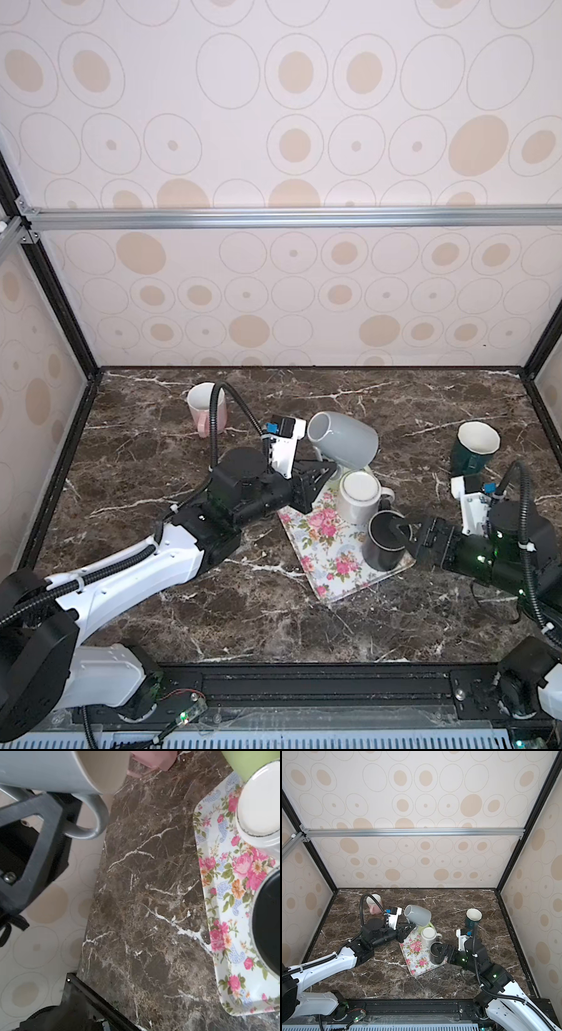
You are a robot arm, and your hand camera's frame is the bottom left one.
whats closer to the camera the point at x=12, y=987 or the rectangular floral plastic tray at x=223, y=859 rectangular floral plastic tray at x=223, y=859
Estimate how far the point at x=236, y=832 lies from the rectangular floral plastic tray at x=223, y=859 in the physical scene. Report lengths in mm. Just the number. 41
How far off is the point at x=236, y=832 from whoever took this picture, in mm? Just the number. 325
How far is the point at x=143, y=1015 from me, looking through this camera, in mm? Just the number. 458
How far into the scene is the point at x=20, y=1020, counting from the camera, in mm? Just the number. 783
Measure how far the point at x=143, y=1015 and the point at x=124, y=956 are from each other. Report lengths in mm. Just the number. 125
